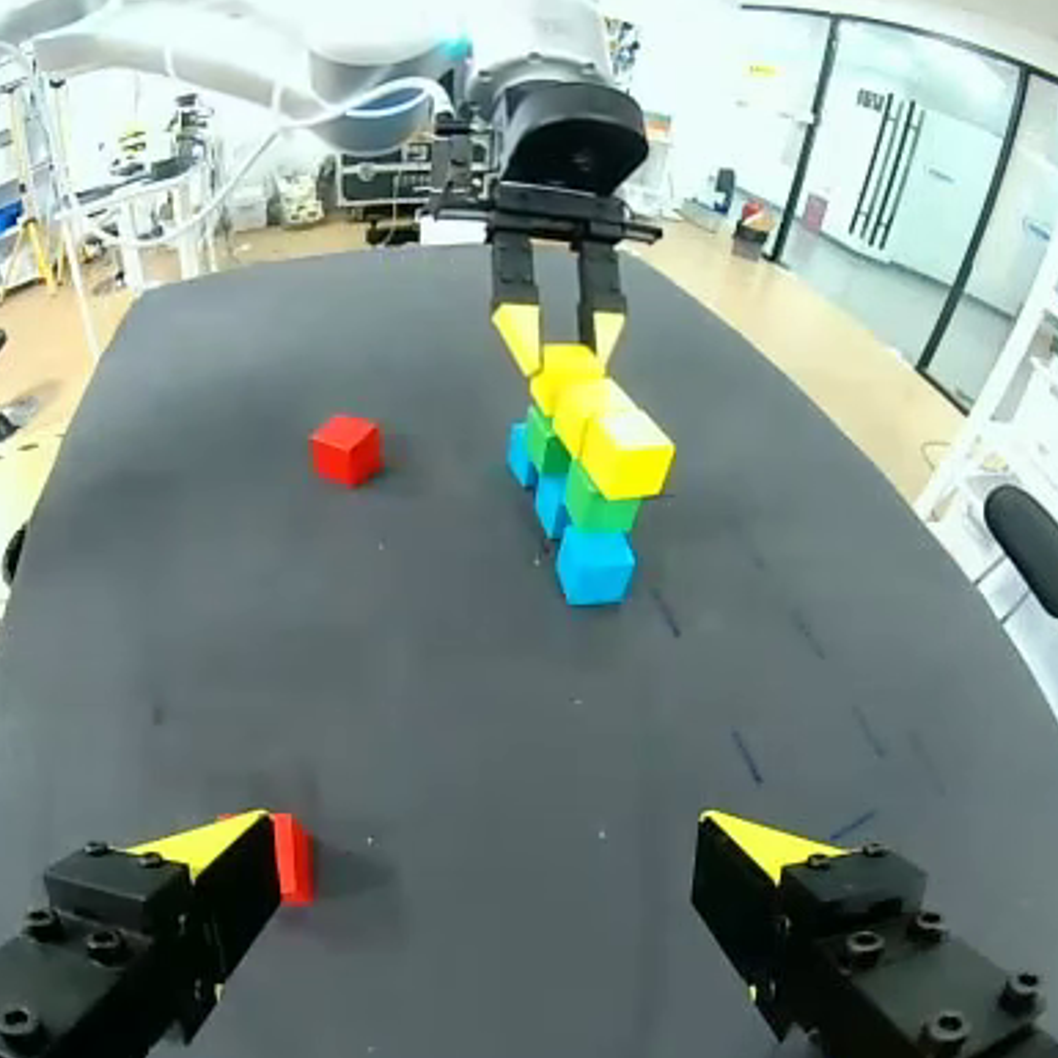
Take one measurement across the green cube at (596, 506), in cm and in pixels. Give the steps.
Actual size ~ 3.7 cm
Edges: (567, 488), (629, 528)
Size in pixels = sqrt((629 - 567)**2 + (528 - 488)**2) = 74 px
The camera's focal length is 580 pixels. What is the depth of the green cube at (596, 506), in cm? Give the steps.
Distance = focal length * actual size / size in pixels = 580 * 3.7 / 74 = 29.0 cm
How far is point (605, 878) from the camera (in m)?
0.22
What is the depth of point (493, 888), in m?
0.21
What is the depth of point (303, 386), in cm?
40.9
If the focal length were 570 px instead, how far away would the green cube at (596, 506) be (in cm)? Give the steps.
Distance = focal length * actual size / size in pixels = 570 * 3.7 / 74 = 28.5 cm
